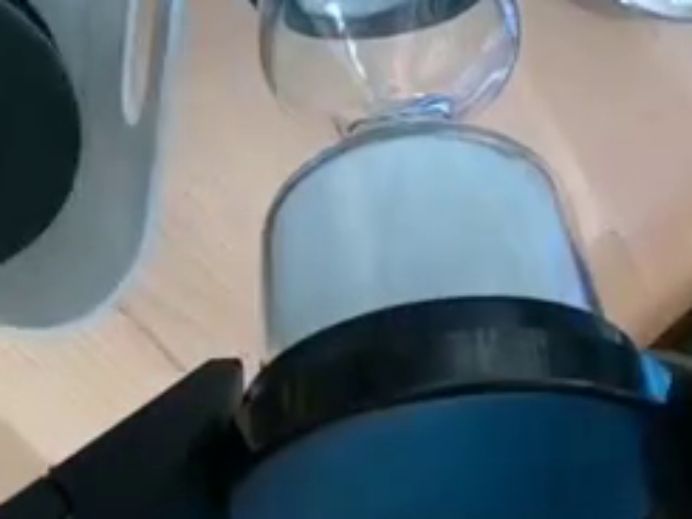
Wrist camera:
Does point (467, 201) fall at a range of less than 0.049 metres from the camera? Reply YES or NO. NO
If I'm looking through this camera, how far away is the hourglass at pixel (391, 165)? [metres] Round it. Around 0.10 metres.
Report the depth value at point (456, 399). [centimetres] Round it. The depth is 8 centimetres.
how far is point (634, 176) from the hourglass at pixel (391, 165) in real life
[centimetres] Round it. Looks like 24 centimetres.
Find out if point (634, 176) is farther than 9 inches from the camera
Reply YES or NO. YES
